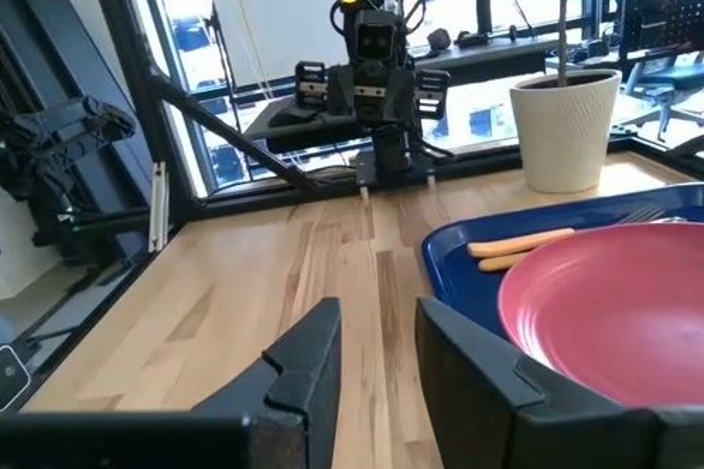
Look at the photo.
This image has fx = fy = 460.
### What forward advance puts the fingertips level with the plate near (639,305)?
215 mm along the approach axis.

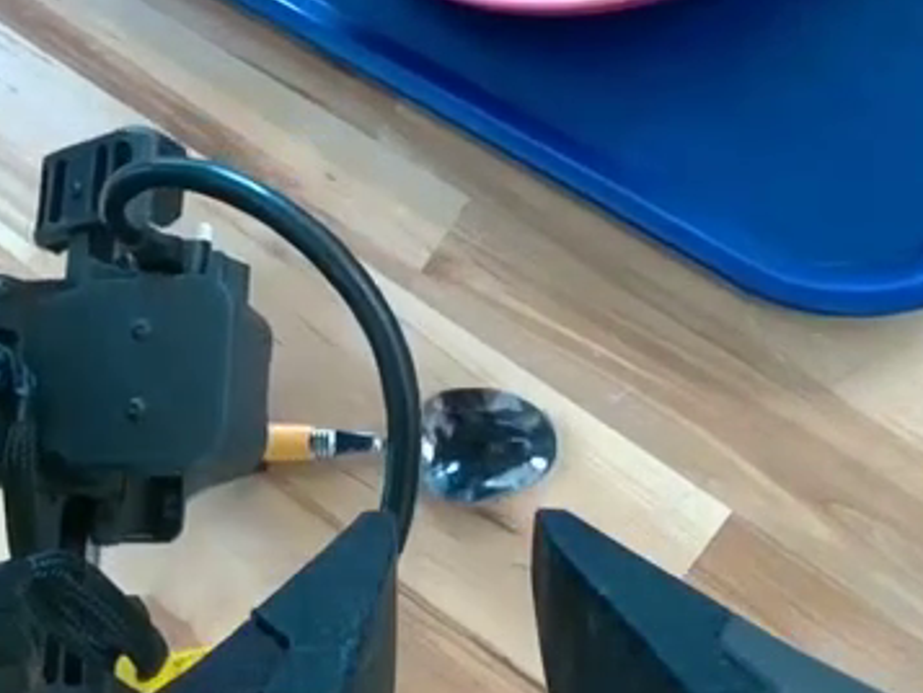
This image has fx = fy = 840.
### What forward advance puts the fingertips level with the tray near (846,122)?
208 mm along the approach axis.

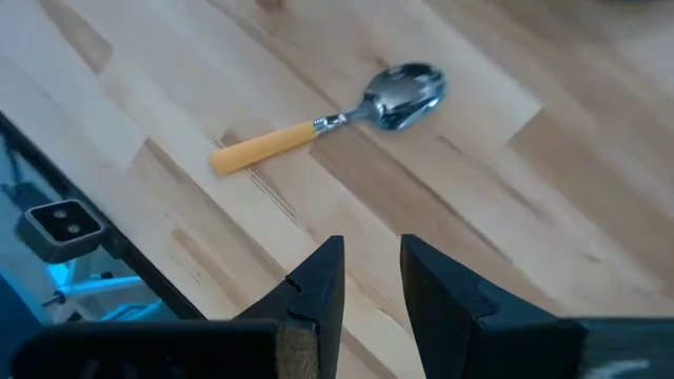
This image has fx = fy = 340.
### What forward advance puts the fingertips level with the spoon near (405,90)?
146 mm along the approach axis.

